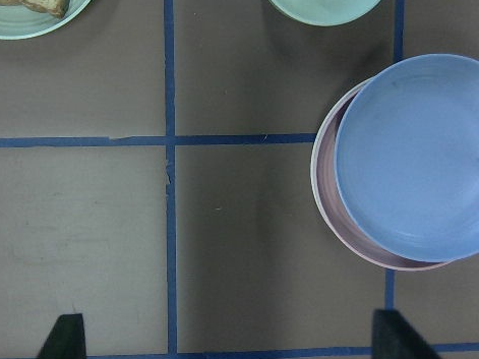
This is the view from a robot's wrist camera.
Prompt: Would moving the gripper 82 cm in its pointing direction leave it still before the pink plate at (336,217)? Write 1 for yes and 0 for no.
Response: 0

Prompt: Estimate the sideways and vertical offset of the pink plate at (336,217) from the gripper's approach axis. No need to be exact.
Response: right: 14 cm, then down: 5 cm

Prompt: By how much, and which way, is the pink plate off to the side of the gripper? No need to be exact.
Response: right: 14 cm

